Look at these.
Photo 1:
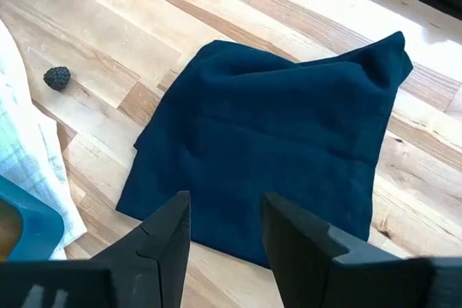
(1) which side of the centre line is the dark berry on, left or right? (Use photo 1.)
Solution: left
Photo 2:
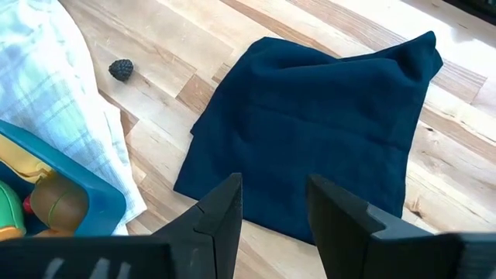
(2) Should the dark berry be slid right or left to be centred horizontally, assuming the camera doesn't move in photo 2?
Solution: right
